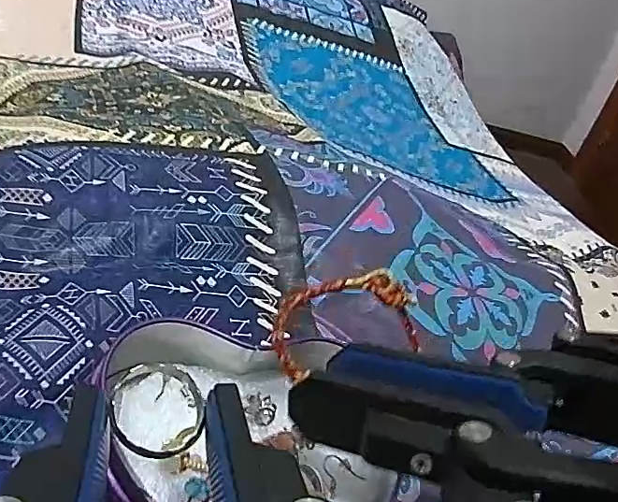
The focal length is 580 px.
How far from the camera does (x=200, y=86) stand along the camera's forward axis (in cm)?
43.4

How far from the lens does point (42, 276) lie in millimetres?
201

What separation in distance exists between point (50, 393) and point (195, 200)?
0.11m

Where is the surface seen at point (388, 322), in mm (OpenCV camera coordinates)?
(36, 32, 255)

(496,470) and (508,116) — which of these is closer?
(496,470)

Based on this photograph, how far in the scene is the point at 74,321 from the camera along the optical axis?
0.626 ft

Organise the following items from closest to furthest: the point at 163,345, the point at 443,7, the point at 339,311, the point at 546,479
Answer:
the point at 546,479 → the point at 163,345 → the point at 339,311 → the point at 443,7

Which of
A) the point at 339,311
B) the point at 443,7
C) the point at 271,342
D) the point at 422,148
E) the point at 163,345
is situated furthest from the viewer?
the point at 443,7

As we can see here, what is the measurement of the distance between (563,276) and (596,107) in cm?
210.3

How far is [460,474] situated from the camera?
10.1cm

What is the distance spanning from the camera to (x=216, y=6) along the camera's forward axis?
1.931ft

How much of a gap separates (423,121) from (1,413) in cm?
57.3

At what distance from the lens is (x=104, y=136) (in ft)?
0.87

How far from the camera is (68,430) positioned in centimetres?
9.3

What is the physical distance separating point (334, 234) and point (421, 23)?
2.099 ft

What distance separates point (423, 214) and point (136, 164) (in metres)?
0.17

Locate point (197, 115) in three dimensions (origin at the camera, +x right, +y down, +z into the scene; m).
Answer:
(-0.063, -0.079, 0.323)

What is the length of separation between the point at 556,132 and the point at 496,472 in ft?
7.92

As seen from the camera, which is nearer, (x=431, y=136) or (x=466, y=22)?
(x=431, y=136)

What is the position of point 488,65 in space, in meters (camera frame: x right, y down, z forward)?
(0.649, -0.624, 1.860)

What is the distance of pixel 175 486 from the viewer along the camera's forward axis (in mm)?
147

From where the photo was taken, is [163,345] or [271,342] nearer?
[163,345]

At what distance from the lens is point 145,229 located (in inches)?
9.12
